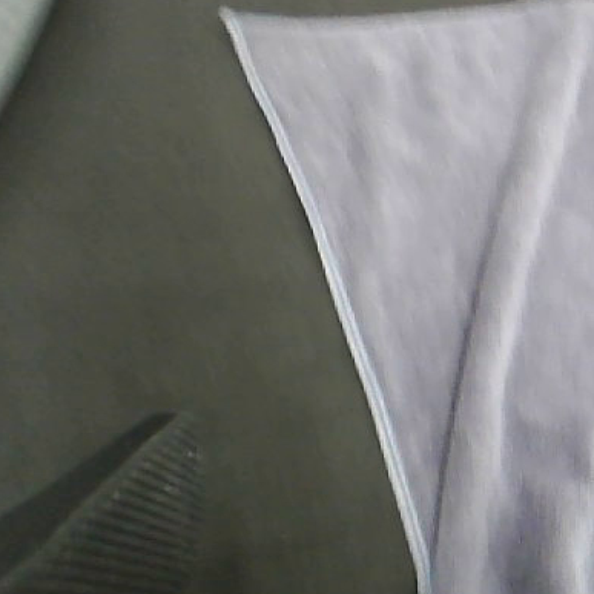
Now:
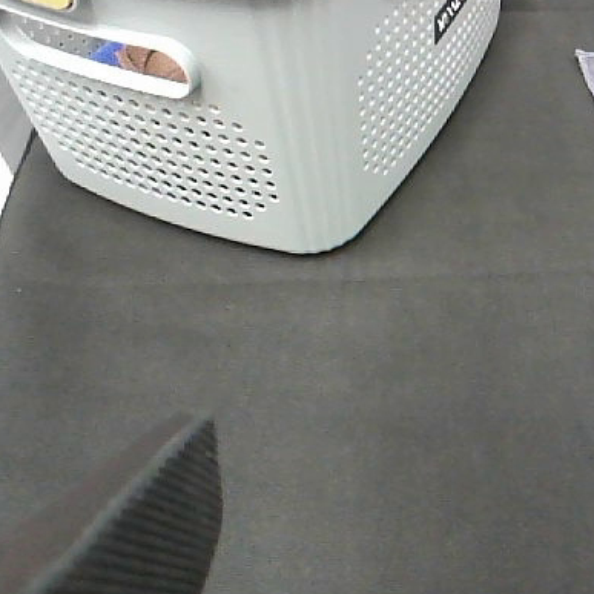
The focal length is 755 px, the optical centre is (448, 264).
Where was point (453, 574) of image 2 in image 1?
out of view
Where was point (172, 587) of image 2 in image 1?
on the gripper
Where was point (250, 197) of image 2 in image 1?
out of view
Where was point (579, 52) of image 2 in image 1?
[228, 14]
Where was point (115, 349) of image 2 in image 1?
out of view
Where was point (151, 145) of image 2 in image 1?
out of view
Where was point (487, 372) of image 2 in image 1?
out of view
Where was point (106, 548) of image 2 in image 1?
on the gripper
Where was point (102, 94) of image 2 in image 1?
out of view
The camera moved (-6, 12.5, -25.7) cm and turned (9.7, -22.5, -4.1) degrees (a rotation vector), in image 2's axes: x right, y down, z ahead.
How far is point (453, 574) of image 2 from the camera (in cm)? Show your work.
Same point in image 1: out of view, so can't triangulate
Estimated depth ~ 35.5 cm
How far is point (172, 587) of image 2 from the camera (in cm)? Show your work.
Same point in image 1: it moves with the camera, so can't triangulate
Estimated depth ~ 10.2 cm
